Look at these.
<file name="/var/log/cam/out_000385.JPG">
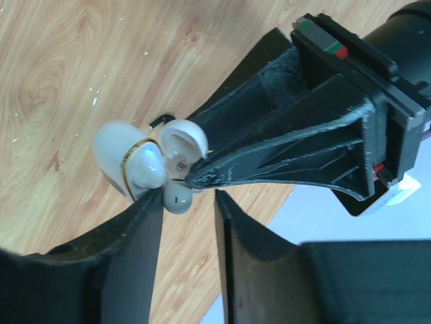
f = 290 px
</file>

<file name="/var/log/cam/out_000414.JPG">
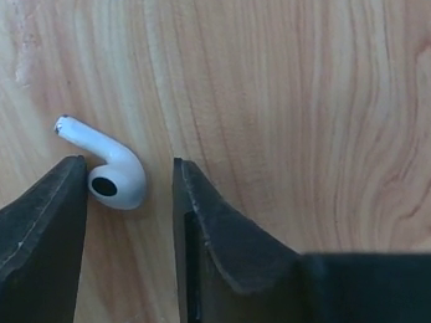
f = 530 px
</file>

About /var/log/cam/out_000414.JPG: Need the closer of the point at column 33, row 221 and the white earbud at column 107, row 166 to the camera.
The point at column 33, row 221
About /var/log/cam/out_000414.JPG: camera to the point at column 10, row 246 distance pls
83mm
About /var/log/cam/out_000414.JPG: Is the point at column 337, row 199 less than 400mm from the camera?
Yes
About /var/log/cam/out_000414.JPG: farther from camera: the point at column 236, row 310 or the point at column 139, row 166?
The point at column 139, row 166
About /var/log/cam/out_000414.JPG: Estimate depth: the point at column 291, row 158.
163mm
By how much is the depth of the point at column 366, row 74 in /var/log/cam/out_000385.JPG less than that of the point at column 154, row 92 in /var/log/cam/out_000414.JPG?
31mm
